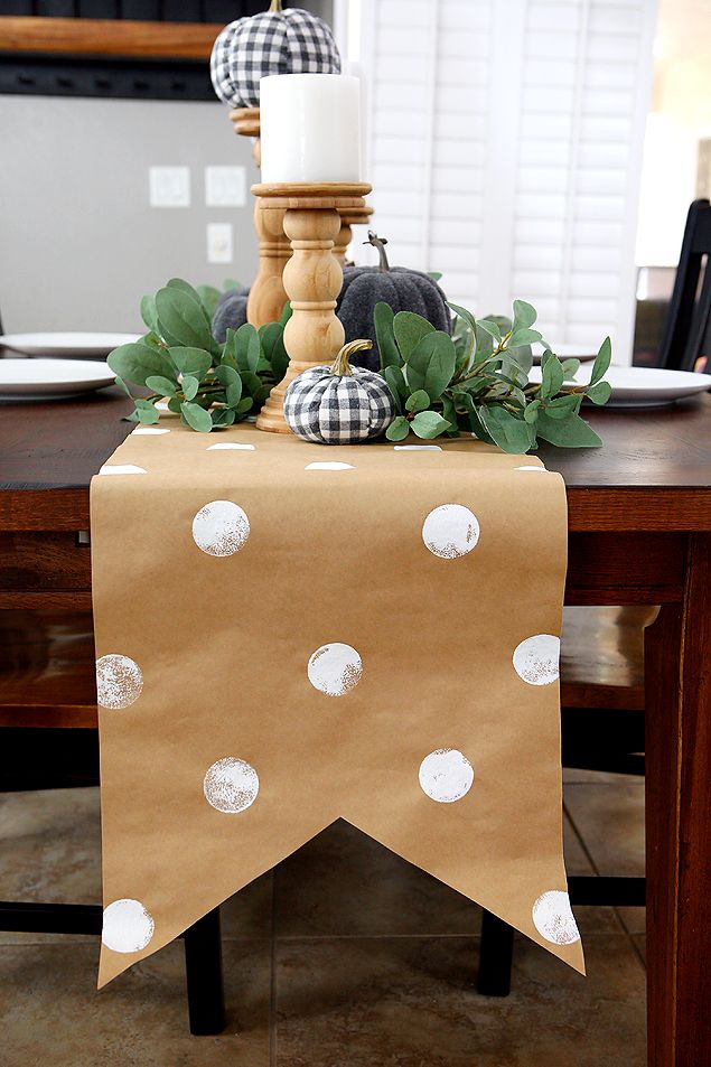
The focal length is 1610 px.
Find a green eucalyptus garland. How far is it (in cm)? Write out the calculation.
Position in the image: (485, 381)
Endpoints: (382, 356), (604, 403)
Span in the image = sqrt((604 - 382)^2 + (403 - 356)^2) = 227 px
Physical span ≈ 23.7 cm
Depth = focal length * physical span / span in the image = 1610 * 23.7 / 227 = 168.1 cm
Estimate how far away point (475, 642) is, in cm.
157.1
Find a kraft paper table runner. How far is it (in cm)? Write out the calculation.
Position in the image: (325, 670)
Endpoints: (96, 616), (558, 723)
Span in the image = sqrt((558 - 96)^2 + (723 - 616)^2) = 474 px
Physical span ≈ 46.3 cm
Depth = focal length * physical span / span in the image = 1610 * 46.3 / 474 = 157.3 cm
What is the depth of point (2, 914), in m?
1.989
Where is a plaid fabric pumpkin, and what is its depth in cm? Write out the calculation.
Position in the image: (270, 53)
Endpoints: (209, 73), (330, 31)
Span in the image = sqrt((330 - 209)^2 + (73 - 31)^2) = 128 px
Physical span ≈ 16.1 cm
Depth = focal length * physical span / span in the image = 1610 * 16.1 / 128 = 202.5 cm
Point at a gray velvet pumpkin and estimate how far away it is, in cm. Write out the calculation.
Position in the image: (390, 293)
Endpoints: (336, 310), (439, 288)
Span in the image = sqrt((439 - 336)^2 + (310 - 288)^2) = 105 px
Physical span ≈ 12.5 cm
Depth = focal length * physical span / span in the image = 1610 * 12.5 / 105 = 191.7 cm
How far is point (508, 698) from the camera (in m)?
1.586
